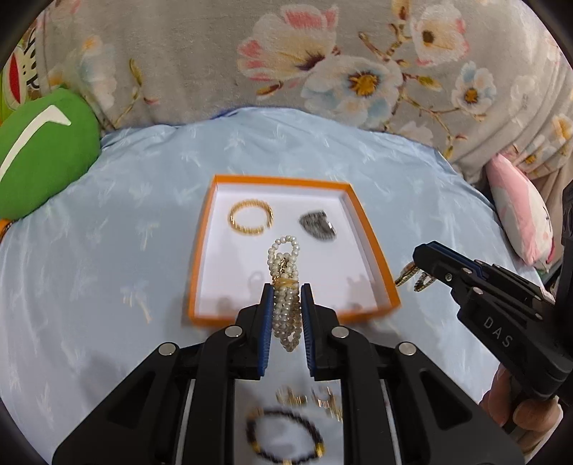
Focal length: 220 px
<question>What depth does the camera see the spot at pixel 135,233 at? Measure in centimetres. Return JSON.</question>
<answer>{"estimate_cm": 24.0}</answer>
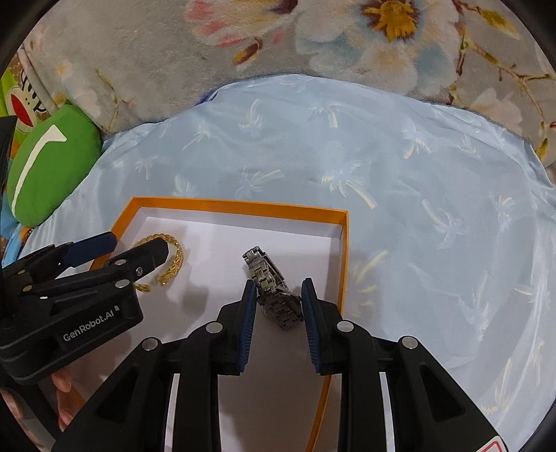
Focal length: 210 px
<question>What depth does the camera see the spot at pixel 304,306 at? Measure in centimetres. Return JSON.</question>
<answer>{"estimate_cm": 10.8}</answer>
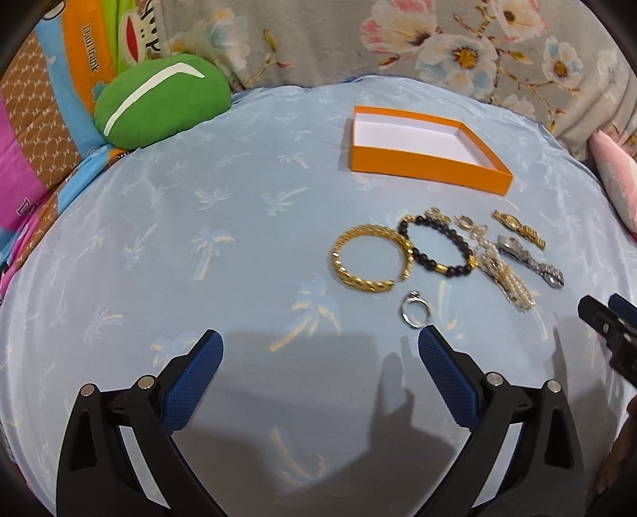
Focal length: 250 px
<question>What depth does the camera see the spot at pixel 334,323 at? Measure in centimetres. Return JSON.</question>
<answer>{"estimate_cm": 14.1}</answer>
